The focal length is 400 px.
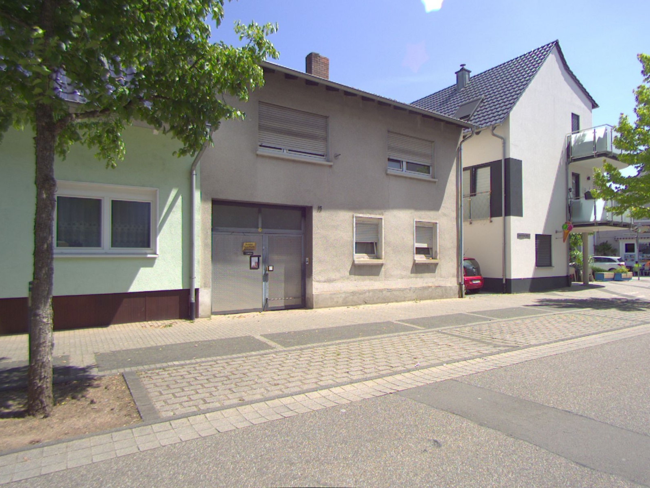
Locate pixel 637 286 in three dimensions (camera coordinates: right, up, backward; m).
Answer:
(13.69, -1.81, -17.86)

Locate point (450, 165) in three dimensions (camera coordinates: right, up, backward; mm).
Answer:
(4525, 2712, -14605)

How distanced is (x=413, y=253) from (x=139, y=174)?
8872 millimetres

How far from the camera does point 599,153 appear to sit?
1824 centimetres

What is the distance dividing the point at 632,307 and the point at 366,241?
783 cm

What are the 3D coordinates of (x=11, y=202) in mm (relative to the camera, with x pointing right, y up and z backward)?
(-5806, 738, -7267)

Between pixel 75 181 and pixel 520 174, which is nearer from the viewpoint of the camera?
pixel 75 181

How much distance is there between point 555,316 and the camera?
32.6 ft

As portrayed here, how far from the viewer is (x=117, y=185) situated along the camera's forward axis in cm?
841

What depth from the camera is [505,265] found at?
16.6 metres

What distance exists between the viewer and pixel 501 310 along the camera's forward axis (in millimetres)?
10848

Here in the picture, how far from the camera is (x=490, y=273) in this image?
56.2ft

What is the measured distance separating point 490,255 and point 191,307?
1289cm

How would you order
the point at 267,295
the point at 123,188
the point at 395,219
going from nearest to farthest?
the point at 123,188
the point at 267,295
the point at 395,219

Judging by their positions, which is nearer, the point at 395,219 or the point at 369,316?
the point at 369,316

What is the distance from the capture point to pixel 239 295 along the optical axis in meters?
10.2

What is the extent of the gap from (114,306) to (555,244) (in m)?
18.4

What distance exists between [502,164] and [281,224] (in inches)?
419

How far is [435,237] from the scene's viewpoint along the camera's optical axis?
14.1 meters

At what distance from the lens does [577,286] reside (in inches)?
701

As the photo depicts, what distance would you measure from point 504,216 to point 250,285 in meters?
11.4

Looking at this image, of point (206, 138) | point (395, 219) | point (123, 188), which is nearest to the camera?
point (206, 138)

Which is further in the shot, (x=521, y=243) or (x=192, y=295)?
(x=521, y=243)
